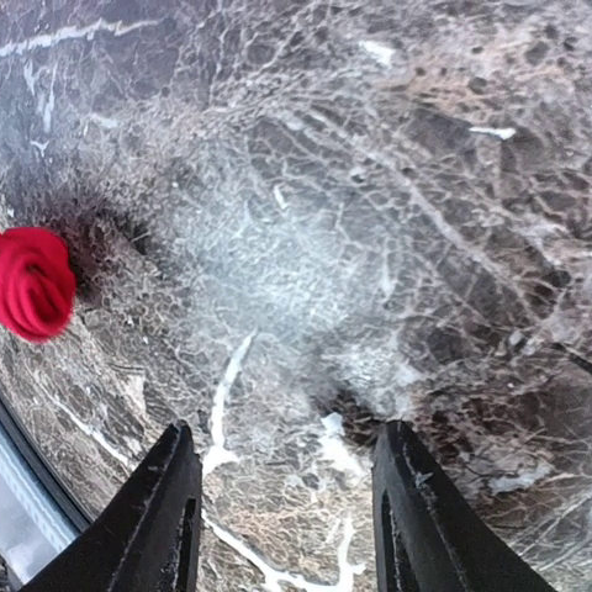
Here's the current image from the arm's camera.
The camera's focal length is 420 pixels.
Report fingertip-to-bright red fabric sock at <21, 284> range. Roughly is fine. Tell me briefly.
Close to 9 cm.
